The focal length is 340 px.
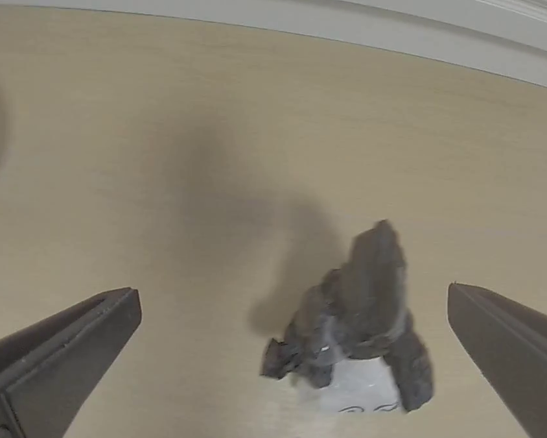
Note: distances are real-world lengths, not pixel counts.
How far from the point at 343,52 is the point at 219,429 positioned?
1.533ft

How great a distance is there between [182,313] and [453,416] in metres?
0.285

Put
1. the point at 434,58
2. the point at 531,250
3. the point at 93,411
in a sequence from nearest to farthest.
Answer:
the point at 93,411, the point at 531,250, the point at 434,58

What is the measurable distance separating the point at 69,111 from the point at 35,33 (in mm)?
192

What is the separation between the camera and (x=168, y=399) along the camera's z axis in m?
0.301

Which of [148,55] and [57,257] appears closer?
[57,257]

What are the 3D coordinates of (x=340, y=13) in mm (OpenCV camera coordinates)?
(89, -264, 378)

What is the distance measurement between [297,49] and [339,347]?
373 millimetres

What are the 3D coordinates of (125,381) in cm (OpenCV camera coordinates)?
(-13.7, 15.8, 30.2)

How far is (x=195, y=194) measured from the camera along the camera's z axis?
1.174 feet

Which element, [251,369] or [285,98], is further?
[285,98]

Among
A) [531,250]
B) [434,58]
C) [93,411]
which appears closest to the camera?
[93,411]

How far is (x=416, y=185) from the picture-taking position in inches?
14.74

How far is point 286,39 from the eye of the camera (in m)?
0.426

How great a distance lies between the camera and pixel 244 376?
31.2 cm

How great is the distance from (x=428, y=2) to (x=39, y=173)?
517 mm

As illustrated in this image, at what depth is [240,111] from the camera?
0.390 m

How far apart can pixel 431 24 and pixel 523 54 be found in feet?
0.527

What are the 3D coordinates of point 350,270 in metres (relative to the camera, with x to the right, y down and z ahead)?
(0.045, 0.031, 0.199)

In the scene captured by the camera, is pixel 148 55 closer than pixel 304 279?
No

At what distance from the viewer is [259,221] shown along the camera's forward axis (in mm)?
354

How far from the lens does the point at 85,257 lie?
13.05 inches

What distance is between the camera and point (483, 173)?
0.384m
